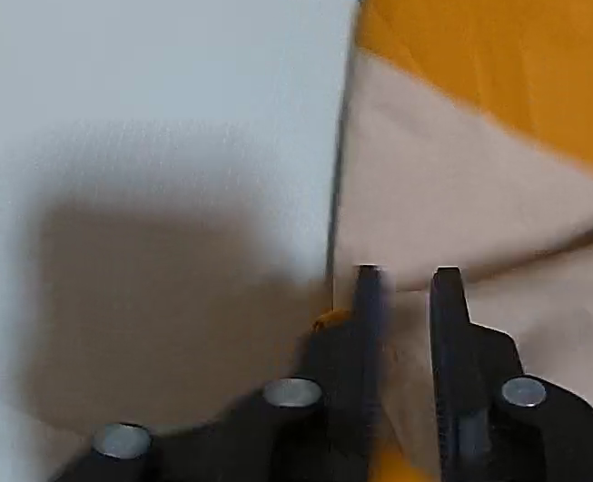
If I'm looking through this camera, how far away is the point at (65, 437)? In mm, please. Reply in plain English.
The point at (65, 437) is at a depth of 192 millimeters.
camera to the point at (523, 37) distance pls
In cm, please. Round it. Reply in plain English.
The point at (523, 37) appears at a camera distance of 20 centimeters.
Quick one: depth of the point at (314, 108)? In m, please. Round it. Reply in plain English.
The point at (314, 108) appears at a camera distance of 0.21 meters.
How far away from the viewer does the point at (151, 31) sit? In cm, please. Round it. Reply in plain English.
The camera is separated from the point at (151, 31) by 20 centimeters.
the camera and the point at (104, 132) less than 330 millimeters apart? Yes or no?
yes
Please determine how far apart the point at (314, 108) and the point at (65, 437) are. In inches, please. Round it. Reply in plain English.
From the point at (314, 108) to the point at (65, 437) it is 6 inches.
